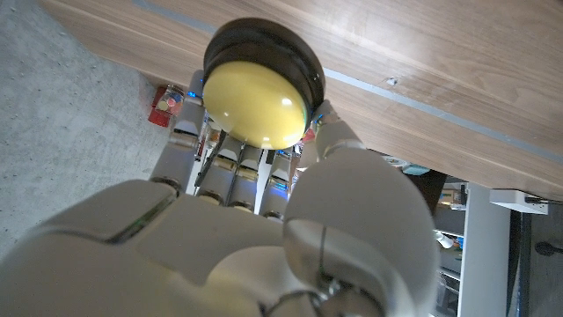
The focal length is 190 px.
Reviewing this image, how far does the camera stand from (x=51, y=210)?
1.647ft

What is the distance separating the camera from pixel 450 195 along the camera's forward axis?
1534mm

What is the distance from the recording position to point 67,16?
1.237 ft

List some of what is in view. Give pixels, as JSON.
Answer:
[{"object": "yellow button", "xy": [259, 95]}]

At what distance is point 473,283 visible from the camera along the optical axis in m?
1.385

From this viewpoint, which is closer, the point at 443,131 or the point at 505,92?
the point at 505,92

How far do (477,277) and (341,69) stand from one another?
1.922 m

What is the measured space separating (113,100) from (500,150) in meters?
1.044

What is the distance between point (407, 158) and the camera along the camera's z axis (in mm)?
617

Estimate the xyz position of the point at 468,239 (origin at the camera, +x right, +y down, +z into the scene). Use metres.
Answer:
(1.361, 0.506, 1.392)

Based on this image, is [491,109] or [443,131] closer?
[491,109]

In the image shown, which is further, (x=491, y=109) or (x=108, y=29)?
(x=108, y=29)

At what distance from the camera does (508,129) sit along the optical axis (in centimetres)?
35.9

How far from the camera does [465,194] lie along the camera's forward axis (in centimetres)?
146.1

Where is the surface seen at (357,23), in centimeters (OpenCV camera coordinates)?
(9.9, -16.0, 24.1)

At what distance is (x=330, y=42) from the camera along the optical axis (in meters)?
0.278

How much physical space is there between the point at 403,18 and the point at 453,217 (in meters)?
2.062

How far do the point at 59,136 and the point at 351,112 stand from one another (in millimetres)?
700
